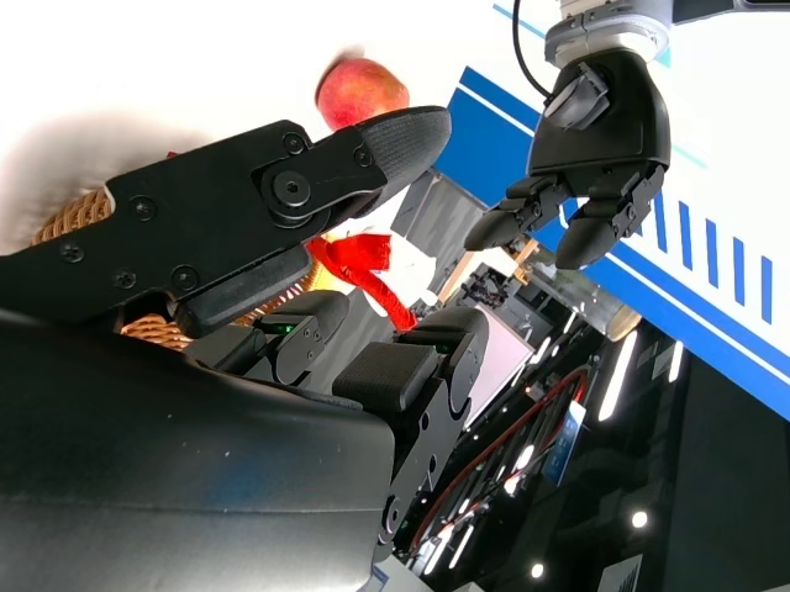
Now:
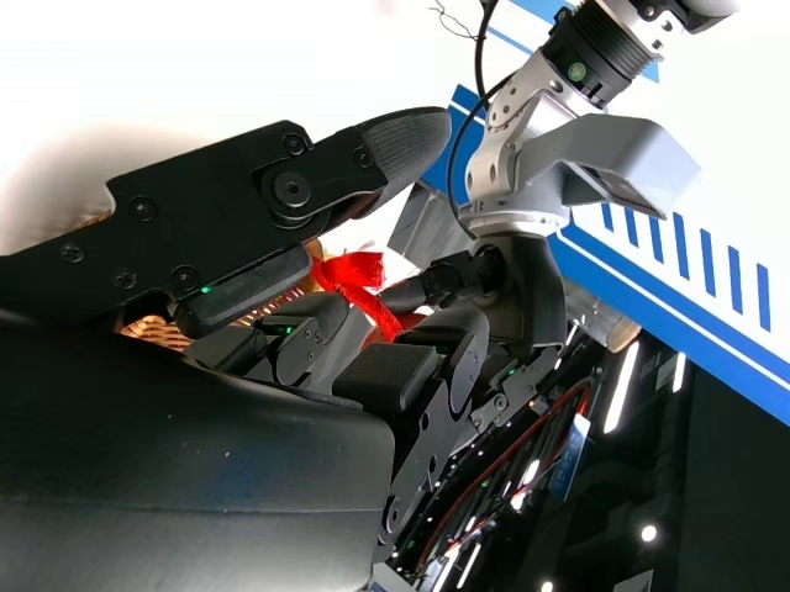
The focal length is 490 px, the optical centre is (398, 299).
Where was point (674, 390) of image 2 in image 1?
[670, 379]
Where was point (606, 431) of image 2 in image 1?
[601, 418]
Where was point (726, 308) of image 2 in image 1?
[728, 300]
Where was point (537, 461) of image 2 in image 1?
[531, 447]
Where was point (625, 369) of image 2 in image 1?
[622, 357]
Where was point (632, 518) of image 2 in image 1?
[624, 504]
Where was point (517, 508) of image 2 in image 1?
[511, 492]
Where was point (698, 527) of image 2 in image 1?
[688, 514]
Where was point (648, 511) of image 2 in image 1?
[640, 497]
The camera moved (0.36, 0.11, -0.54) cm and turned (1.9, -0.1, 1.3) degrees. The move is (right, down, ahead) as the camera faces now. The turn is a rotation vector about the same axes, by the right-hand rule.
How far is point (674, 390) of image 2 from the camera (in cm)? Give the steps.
Match in image 1: (670, 379)
Lens distortion: small
Without the rotation = (670, 379) rotated by (-1.9, 0.1, -1.3) degrees = (675, 390)
Disparity in x = 675 - 674 = 1 px, too small to triangulate
Depth ≈ 346.7 cm
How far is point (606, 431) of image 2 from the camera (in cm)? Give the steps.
Match in image 1: (601, 418)
Lens distortion: small
Without the rotation = (601, 418) rotated by (-1.9, 0.1, -1.3) degrees = (607, 431)
Disparity in x = 607 - 606 = 1 px, too small to triangulate
Depth ≈ 374.5 cm
